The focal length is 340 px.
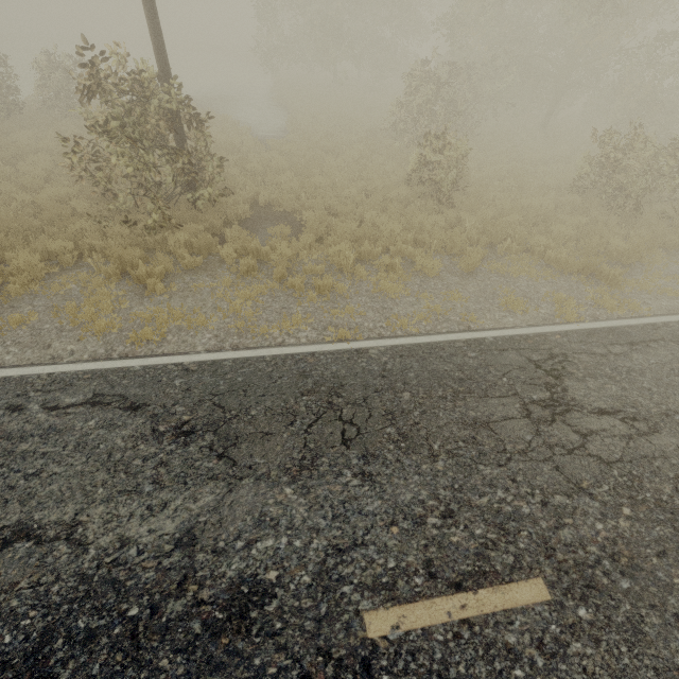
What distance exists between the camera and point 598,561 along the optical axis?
342 centimetres

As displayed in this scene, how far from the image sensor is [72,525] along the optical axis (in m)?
3.45

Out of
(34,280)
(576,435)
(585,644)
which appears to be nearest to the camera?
(585,644)

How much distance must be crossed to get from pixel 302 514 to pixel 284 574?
22.1 inches

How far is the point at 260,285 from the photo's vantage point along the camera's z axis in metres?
7.04

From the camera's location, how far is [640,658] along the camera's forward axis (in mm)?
2900

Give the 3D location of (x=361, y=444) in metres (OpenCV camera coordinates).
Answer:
(0.27, 1.32, 4.29)

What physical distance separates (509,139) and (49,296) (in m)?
20.8

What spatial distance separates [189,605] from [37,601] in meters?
1.33

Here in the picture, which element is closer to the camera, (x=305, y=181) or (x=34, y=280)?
(x=34, y=280)

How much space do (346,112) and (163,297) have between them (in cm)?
1850

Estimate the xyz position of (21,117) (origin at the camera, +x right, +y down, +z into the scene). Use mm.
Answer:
(-14675, -10265, 15680)

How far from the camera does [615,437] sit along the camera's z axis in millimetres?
4516

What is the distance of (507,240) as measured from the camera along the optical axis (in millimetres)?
8438

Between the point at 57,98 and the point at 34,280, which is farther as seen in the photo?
the point at 57,98

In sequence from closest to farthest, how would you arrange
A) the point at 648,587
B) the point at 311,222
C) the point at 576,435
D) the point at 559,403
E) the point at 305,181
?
1. the point at 648,587
2. the point at 576,435
3. the point at 559,403
4. the point at 311,222
5. the point at 305,181

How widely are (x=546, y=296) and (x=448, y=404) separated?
4.29 m

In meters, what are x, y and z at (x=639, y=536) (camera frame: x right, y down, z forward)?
(3.19, 2.09, 3.61)

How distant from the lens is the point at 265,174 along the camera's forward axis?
12.3 m

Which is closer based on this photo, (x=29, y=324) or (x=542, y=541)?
(x=542, y=541)

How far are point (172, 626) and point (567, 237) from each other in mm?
10962

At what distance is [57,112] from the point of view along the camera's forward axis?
636 inches

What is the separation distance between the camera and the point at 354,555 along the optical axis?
11.0 feet
